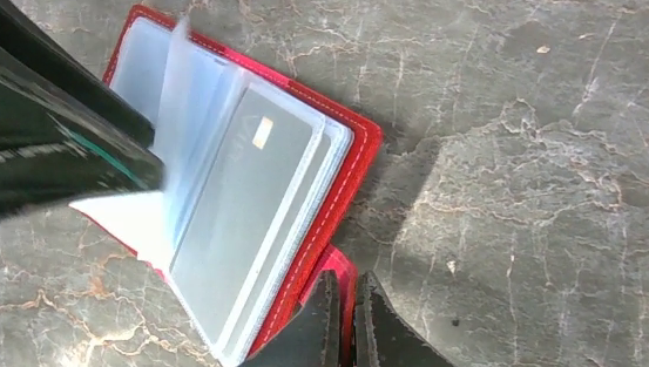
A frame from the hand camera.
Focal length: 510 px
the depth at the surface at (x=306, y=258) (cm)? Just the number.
16.2
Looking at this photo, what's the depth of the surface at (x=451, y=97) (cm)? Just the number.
17.3
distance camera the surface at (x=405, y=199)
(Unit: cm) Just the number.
17.9
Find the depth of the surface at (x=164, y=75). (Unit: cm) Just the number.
22.5
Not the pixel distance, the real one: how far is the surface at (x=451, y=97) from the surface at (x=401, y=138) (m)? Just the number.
0.022
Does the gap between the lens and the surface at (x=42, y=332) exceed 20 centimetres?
Yep
